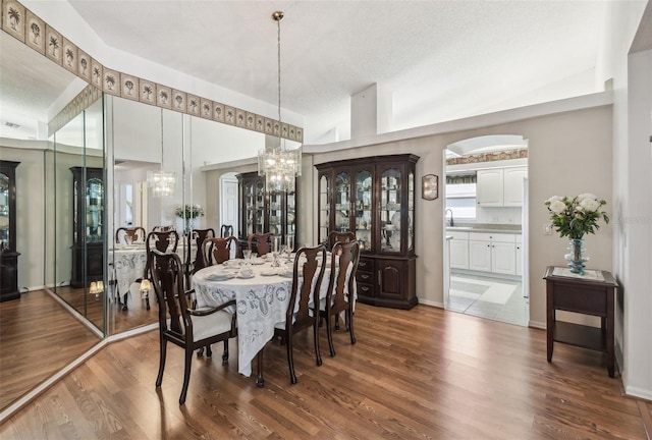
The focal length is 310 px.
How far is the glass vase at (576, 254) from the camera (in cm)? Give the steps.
Opposite edges: (581, 238), (572, 273)
Physical size ≈ 31.3 cm
Size in the image = sqrt((581 - 572)^2 + (273 - 238)^2) = 36 px
Distance = focal length * physical size / size in the image = 310 * 31.3 / 36 = 269.5 cm
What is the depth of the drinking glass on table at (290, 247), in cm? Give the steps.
Opposite edges: (289, 234), (289, 262)
Physical size ≈ 29.0 cm
Size in the image = 262 - 234 = 28 px
Distance = focal length * physical size / size in the image = 310 * 29.0 / 28 = 321.1 cm
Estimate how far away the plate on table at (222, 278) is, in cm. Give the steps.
Opposite edges: (206, 277), (234, 277)
Physical size ≈ 22.9 cm
Size in the image = 234 - 206 = 28 px
Distance = focal length * physical size / size in the image = 310 * 22.9 / 28 = 253.5 cm
